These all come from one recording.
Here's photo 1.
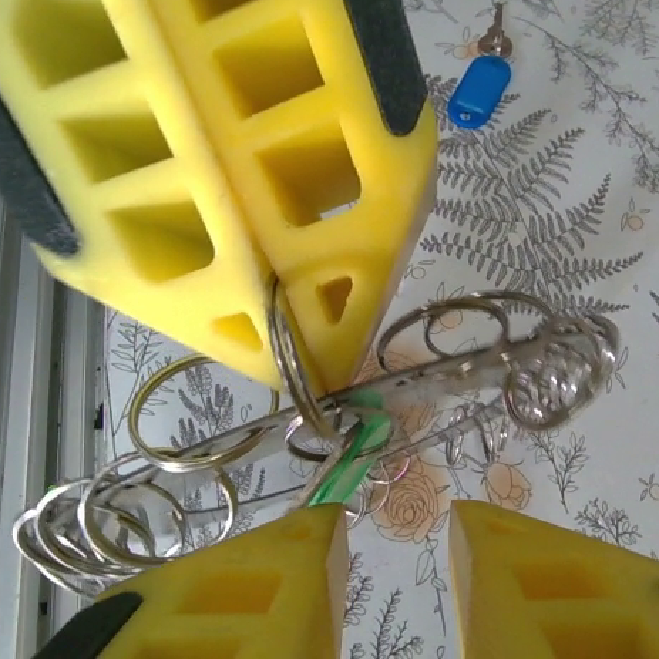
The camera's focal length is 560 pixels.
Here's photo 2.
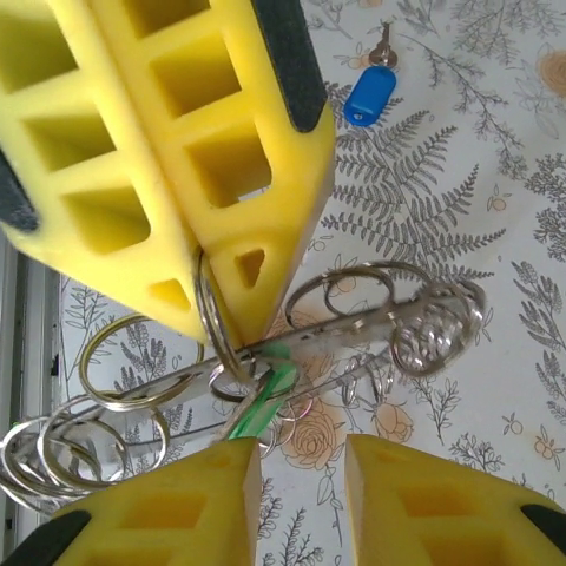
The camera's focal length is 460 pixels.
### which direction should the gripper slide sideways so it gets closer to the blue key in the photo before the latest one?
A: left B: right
B

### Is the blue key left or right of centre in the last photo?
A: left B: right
B

